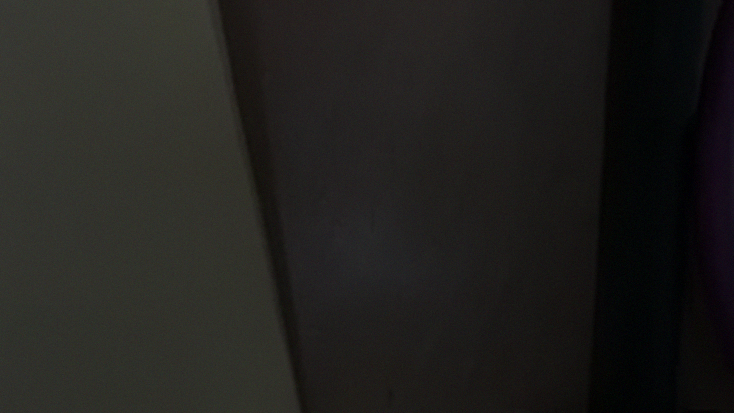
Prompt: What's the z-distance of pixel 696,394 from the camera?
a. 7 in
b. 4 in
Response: b.

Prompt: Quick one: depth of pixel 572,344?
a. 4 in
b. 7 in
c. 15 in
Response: a.

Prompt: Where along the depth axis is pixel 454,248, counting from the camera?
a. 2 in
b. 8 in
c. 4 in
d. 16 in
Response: c.

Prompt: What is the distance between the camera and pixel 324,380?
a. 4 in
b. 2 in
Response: a.

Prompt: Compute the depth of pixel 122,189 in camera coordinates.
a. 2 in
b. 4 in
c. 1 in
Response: b.

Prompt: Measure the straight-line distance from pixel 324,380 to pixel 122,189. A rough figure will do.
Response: 1 in

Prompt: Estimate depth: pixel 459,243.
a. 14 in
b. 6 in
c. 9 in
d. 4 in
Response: d.

